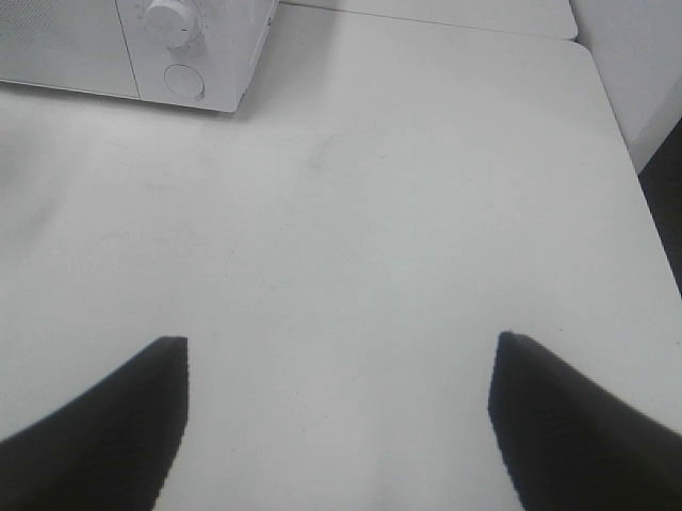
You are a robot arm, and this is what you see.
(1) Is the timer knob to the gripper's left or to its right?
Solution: left
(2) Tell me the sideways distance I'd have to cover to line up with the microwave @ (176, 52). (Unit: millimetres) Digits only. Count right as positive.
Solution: -135
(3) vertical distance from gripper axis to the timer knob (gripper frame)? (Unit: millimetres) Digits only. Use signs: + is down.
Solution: -79
